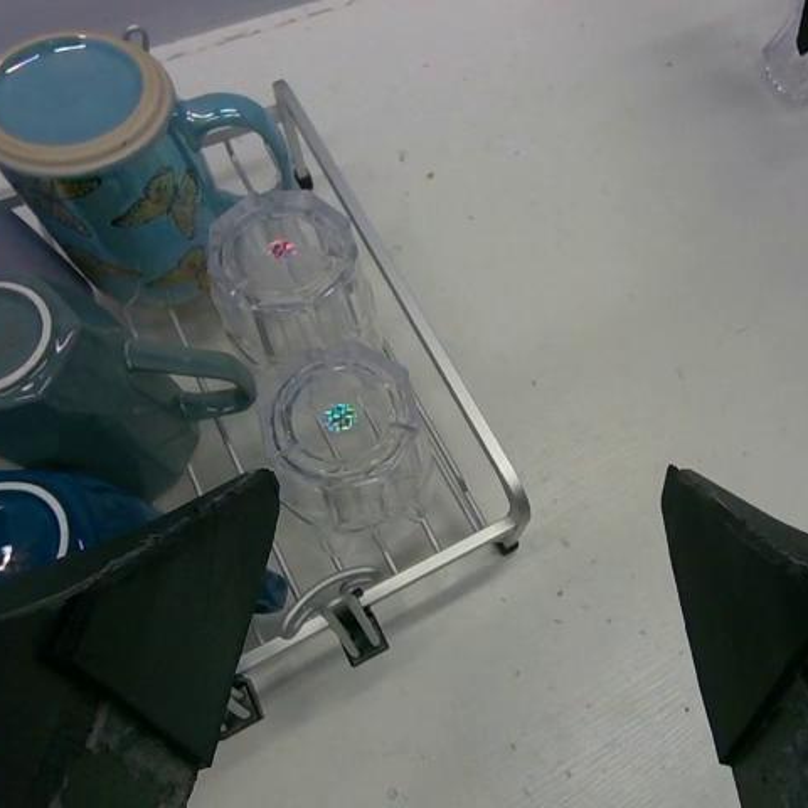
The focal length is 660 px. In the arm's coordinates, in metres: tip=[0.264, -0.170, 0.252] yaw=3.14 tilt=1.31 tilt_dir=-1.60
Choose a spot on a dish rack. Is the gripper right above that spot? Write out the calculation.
Dish rack: pixel (339, 588)
Where the gripper would land: (439, 647)
Offset right in the image ≈ -0.043 m
Offset up in the image ≈ 0.010 m
Image right, in the arm's axes = (cos(yaw), sin(yaw)) = (cos(3.14), sin(3.14)) = (-1.000, 0.002)
Image up, in the arm's axes = (-sin(yaw), cos(yaw)) = (-0.002, -1.000)
Move = offset right × image right + offset up × image up = -0.043 × (-1.000, 0.002) + 0.010 × (-0.002, -1.000) = (0.043, -0.010) m
Target = tip + move = (0.264, -0.170) + (0.043, -0.010) = (0.307, -0.180) m
Distance to move = √(0.043² + (-0.010)²) = 0.044 m
Lined up (within 0.02 m)? 0.044 ≥ 0.02, so no
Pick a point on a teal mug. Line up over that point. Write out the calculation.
Teal mug: pixel (58, 388)
Where the gripper would land: (439, 647)
Offset right in the image ≈ -0.147 m
Offset up in the image ≈ 0.071 m
Image right, in the arm's axes = (cos(yaw), sin(yaw)) = (cos(3.14), sin(3.14)) = (-1.000, 0.002)
Image up, in the arm's axes = (-sin(yaw), cos(yaw)) = (-0.002, -1.000)
Move = offset right × image right + offset up × image up = -0.147 × (-1.000, 0.002) + 0.071 × (-0.002, -1.000) = (0.147, -0.071) m
Target = tip + move = (0.264, -0.170) + (0.147, -0.071) = (0.411, -0.241) m
Distance to move = √(0.147² + (-0.071)²) = 0.163 m
Lined up already (within 0.02 m)? 0.163 ≥ 0.02, so no
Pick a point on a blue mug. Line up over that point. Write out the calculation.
Blue mug: pixel (79, 118)
Where the gripper would land: (439, 647)
Offset right in the image ≈ -0.163 m
Offset up in the image ≈ 0.190 m
Image right, in the arm's axes = (cos(yaw), sin(yaw)) = (cos(3.14), sin(3.14)) = (-1.000, 0.002)
Image up, in the arm's axes = (-sin(yaw), cos(yaw)) = (-0.002, -1.000)
Move = offset right × image right + offset up × image up = -0.163 × (-1.000, 0.002) + 0.190 × (-0.002, -1.000) = (0.163, -0.190) m
Target = tip + move = (0.264, -0.170) + (0.163, -0.190) = (0.427, -0.360) m
Distance to move = √(0.163² + (-0.190)²) = 0.250 m
Lined up already (within 0.02 m)? 0.250 ≥ 0.02, so no
